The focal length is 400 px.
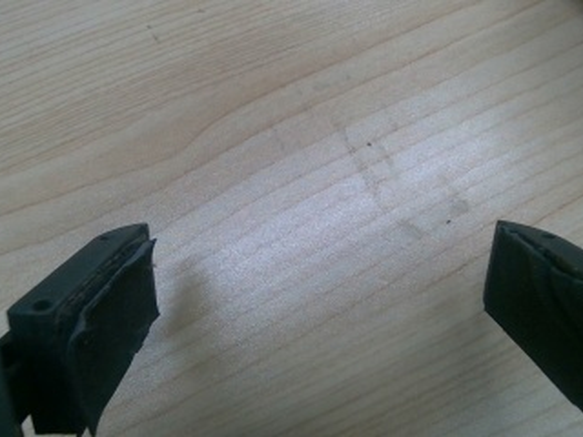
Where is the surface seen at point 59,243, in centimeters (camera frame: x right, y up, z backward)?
(-7.0, -0.7, -11.5)

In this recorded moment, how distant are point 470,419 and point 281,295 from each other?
5.9cm

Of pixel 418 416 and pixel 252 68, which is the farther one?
pixel 252 68

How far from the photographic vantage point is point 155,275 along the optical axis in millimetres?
113

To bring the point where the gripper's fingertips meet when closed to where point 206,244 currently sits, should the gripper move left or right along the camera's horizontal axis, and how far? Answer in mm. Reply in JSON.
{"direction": "left", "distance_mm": 32}

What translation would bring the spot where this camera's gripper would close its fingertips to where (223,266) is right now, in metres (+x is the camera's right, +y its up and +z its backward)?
(-0.026, -0.008, -0.001)

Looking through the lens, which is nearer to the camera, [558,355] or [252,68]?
[558,355]

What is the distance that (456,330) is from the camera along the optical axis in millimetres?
109

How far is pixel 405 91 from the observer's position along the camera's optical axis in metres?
0.129

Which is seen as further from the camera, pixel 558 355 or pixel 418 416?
pixel 418 416

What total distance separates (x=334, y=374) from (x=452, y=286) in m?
0.041

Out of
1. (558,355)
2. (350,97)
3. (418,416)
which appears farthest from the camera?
(350,97)

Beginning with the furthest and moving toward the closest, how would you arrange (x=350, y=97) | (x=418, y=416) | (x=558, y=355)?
(x=350, y=97), (x=418, y=416), (x=558, y=355)

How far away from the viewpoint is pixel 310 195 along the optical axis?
0.391 feet

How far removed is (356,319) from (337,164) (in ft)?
0.152

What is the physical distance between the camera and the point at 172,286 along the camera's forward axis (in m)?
0.112

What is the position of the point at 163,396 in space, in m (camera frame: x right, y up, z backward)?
(-0.035, -0.048, -0.105)

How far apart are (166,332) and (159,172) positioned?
4.8cm

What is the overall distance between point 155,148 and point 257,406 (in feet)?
0.270

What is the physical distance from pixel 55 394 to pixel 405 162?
10.5 cm

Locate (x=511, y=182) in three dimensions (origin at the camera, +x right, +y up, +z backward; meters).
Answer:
(0.066, 0.011, -0.121)

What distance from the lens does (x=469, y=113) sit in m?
0.127

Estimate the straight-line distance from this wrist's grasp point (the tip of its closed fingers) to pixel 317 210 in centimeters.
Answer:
1.0

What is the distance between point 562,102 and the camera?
0.128 meters

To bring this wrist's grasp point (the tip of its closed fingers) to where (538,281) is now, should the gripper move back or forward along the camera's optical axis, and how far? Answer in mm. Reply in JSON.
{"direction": "back", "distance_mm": 36}

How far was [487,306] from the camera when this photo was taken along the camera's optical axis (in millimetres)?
107

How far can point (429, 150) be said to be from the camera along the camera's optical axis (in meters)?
0.123
